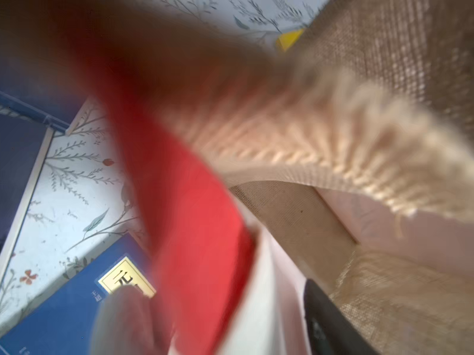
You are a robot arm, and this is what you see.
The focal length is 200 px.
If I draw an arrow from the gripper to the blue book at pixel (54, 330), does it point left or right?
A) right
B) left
B
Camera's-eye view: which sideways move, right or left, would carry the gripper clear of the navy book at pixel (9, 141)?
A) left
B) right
B
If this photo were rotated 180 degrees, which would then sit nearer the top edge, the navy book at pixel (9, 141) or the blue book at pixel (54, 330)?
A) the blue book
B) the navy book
A
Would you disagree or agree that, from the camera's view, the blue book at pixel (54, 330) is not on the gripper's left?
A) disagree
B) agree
A
